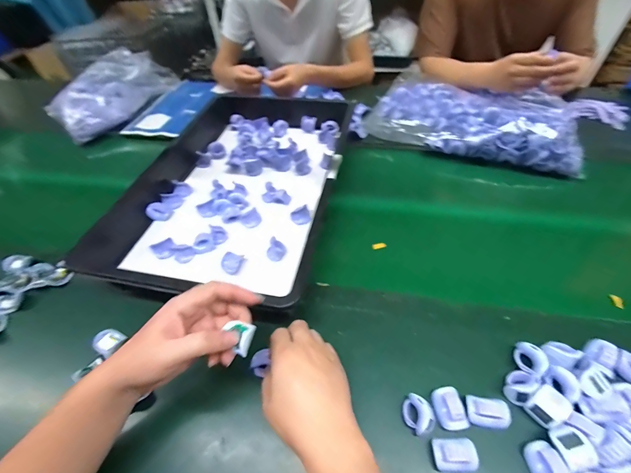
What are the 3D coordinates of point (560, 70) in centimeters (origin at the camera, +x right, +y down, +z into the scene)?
(53.2, -36.1, 65.1)

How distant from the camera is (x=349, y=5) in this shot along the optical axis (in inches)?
35.60

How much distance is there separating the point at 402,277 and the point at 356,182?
10.30 inches

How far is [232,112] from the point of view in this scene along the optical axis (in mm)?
772

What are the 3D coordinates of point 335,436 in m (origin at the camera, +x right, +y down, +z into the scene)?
(0.018, 0.181, 0.271)

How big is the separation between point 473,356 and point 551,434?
0.101 m

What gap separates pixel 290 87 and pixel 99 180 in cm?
64.7

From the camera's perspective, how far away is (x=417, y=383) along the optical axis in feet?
1.313

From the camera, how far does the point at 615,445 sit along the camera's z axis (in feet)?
0.991

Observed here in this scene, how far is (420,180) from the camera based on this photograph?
0.729 metres

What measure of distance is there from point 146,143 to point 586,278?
1145mm

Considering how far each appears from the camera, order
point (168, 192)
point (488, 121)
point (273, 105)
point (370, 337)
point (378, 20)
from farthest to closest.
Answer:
1. point (378, 20)
2. point (273, 105)
3. point (488, 121)
4. point (168, 192)
5. point (370, 337)

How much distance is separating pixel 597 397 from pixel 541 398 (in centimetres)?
6.0

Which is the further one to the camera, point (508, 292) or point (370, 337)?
point (508, 292)

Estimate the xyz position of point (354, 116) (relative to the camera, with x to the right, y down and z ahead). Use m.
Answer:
(0.099, -0.305, 0.763)

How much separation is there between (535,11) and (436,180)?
1.898 ft

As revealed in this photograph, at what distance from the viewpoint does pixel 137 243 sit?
558 millimetres

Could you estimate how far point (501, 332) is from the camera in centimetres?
39.9

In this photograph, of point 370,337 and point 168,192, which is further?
point 168,192

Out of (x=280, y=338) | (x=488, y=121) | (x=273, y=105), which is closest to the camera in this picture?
(x=280, y=338)

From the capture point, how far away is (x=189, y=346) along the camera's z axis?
288mm

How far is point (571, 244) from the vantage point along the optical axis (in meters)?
0.636

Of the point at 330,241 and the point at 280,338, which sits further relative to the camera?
the point at 330,241
